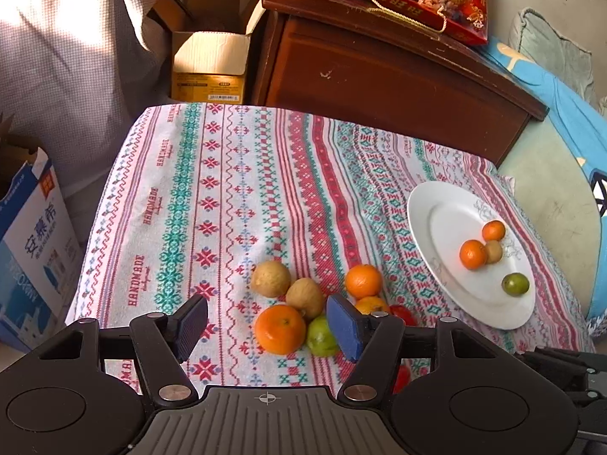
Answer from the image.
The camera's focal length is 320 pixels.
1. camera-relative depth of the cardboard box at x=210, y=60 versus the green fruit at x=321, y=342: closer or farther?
Farther
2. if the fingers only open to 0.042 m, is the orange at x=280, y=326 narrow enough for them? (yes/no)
Yes
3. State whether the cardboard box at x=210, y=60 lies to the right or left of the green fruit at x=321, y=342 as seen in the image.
Left
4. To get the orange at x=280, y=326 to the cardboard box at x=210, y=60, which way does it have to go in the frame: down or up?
Up
